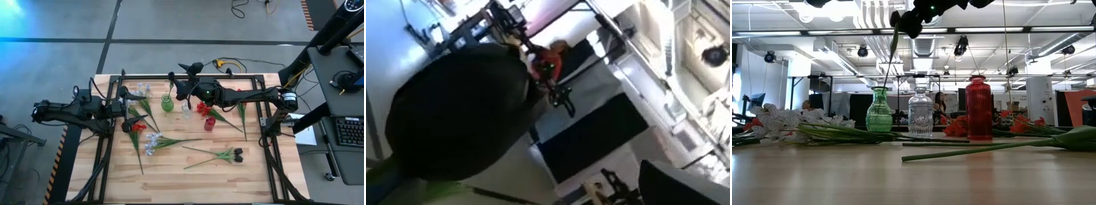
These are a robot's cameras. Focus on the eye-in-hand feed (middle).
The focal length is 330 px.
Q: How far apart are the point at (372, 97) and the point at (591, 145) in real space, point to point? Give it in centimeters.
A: I'd say 345.2 centimeters.
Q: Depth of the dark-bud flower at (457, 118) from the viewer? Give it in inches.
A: The dark-bud flower at (457, 118) sits about 3.4 inches away.
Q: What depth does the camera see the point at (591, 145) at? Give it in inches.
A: Looks like 197.6 inches.
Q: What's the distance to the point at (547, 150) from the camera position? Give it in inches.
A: About 203.6 inches.
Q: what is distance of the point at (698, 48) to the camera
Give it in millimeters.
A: Its depth is about 4678 millimeters.
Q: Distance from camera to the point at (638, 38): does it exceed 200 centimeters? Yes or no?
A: yes
